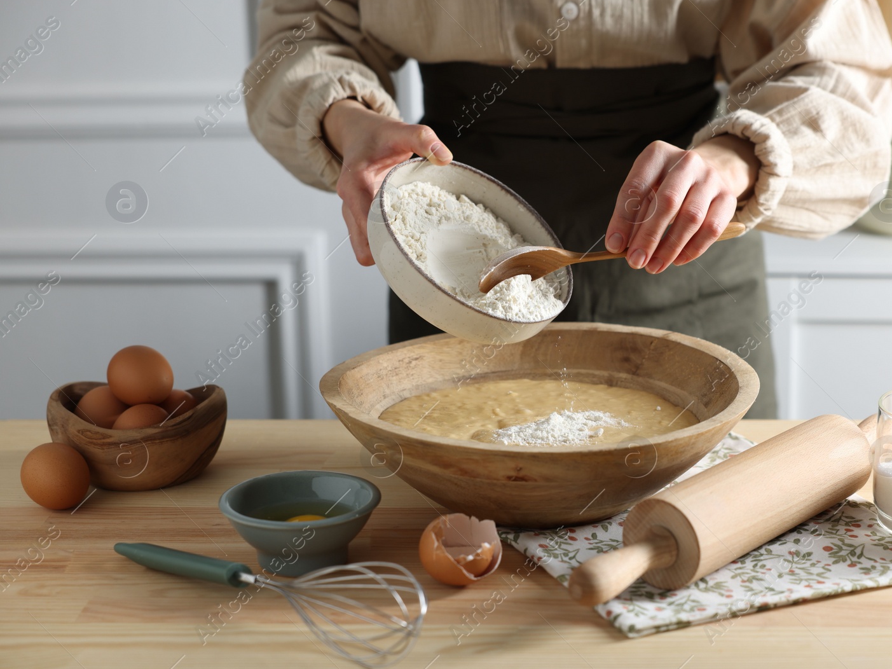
Query: What distance separates the large wooden bowl located at column 542, row 467 from the wooden rolling pin located at column 730, row 509?
[1] 23.5 cm
[2] 13.9 cm
Result: [2]
Query: Relative to the camera, is the wooden spoon nearer than the large wooden bowl located at column 542, row 467?
[1] Yes
[2] No
Result: [2]
Query: In this picture, how far from the camera is the ceramic bowl of flour located at column 461, row 252?
[1] 60.0 cm
[2] 113.7 cm
Result: [2]
